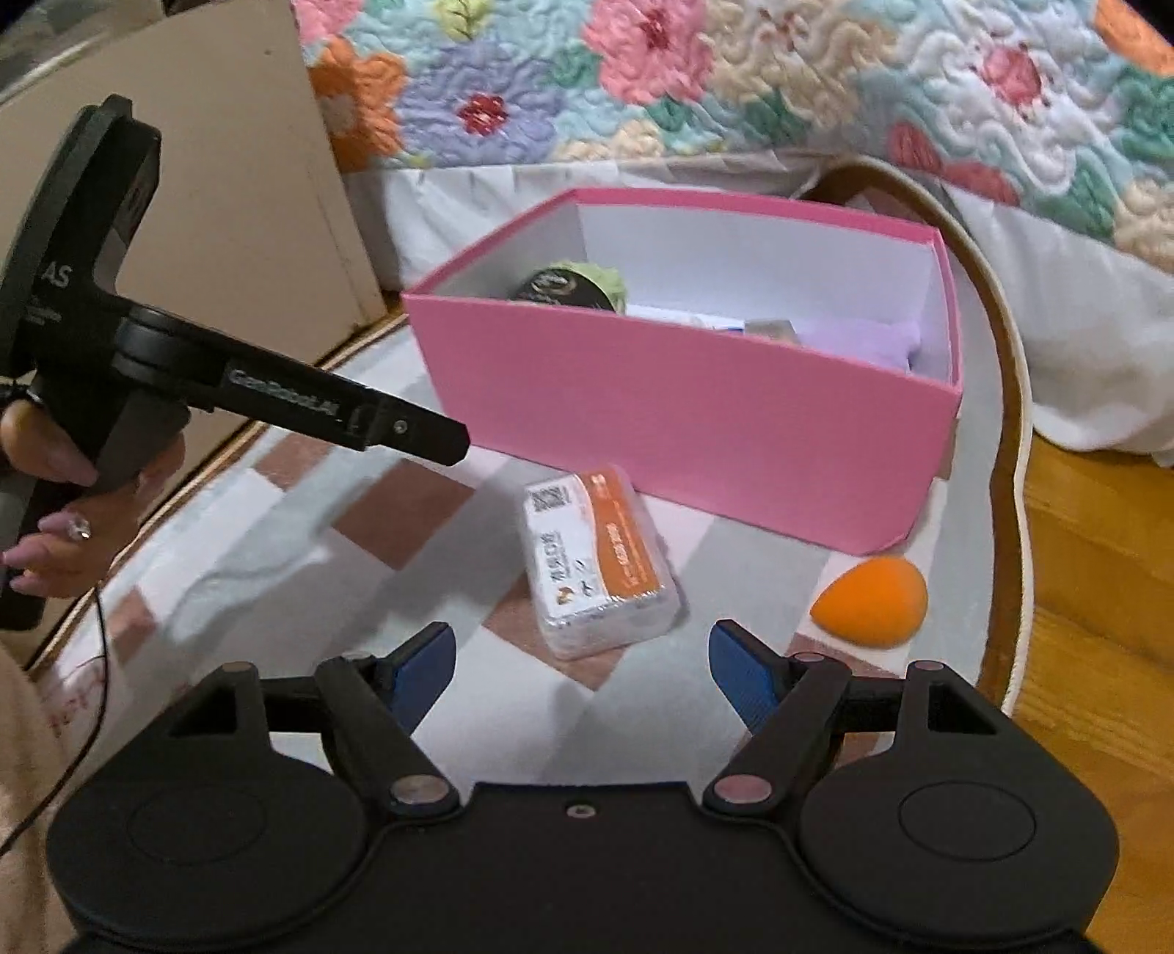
The orange-white packet length?
=> 8.8 centimeters
Can you see whether the beige cardboard panel or the pink box is farther from the camera?
=> the beige cardboard panel
Tell me the distance between the pink box at x=682, y=412 and the orange-white packet at x=594, y=558.
=> 7.6 centimeters
need distance the orange egg-shaped sponge at x=870, y=597 to the beige cardboard panel at x=220, y=183
=> 53.3 centimeters
Any idea how wide the orange-white packet is?
=> 6.2 centimeters
